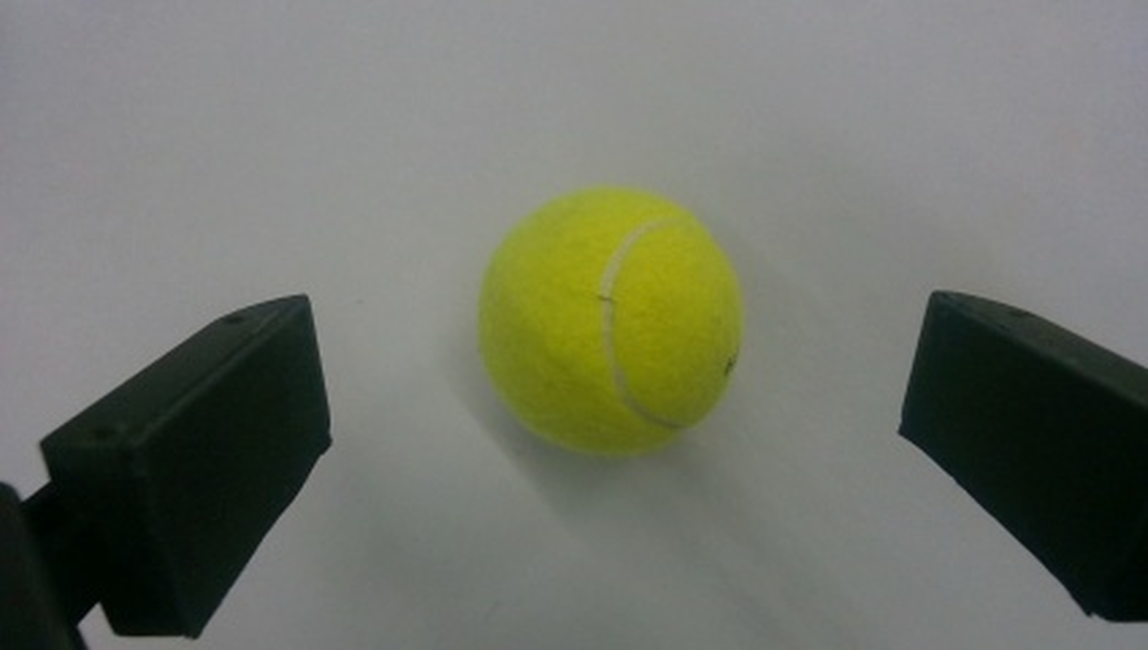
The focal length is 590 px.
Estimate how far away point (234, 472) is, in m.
0.07
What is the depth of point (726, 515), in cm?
16.5
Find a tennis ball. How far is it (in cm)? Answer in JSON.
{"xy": [610, 296], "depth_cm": 12.0}
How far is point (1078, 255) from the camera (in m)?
0.19
